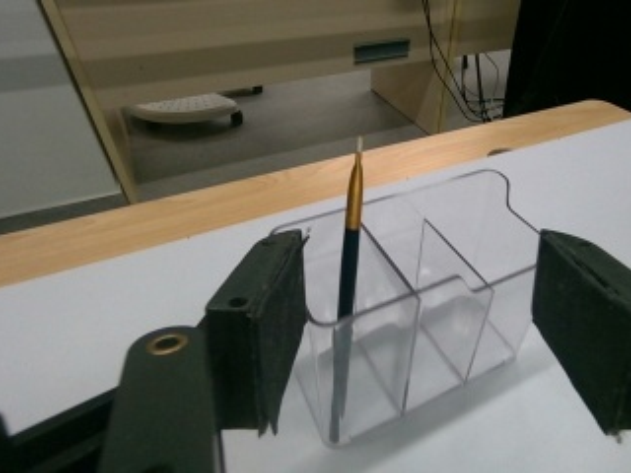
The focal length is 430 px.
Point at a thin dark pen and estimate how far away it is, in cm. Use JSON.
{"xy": [342, 337], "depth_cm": 16.1}
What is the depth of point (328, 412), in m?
0.20
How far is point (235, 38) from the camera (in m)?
1.21
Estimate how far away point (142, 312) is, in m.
0.28
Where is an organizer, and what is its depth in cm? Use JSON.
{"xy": [436, 324], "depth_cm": 18.8}
